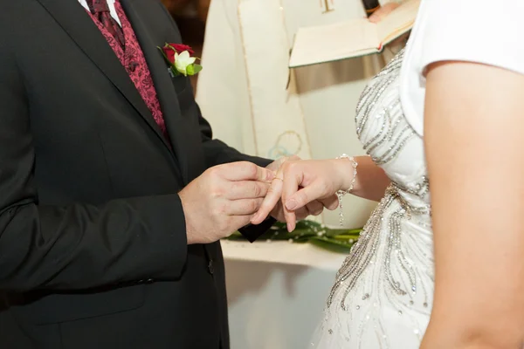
- I want the one farther from the camera, pixel column 515, row 14 or the pearl bracelet at column 349, row 188.
[1] the pearl bracelet at column 349, row 188 [2] pixel column 515, row 14
- 1
- How far apart are pixel column 515, row 14 and the pearl bracelet at column 349, row 188 in real space, point to point?
[1] 44.8 centimetres [2] 25.0 centimetres
- 1
- Checking: how far is pixel column 217, row 220 from my camera right now?
[1] 230.5 centimetres [2] 111.6 centimetres
- 2
- What's the spatial distance between pixel column 217, row 220 and pixel column 30, row 133?
[1] 26.7 centimetres [2] 16.1 centimetres
- 1
